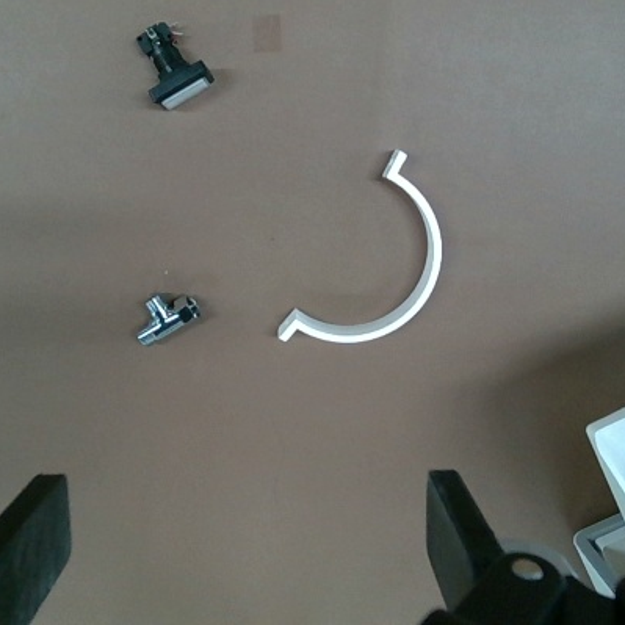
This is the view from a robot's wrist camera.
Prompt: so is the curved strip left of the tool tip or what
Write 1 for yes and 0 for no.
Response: 0

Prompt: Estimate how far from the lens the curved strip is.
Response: 21.4 inches

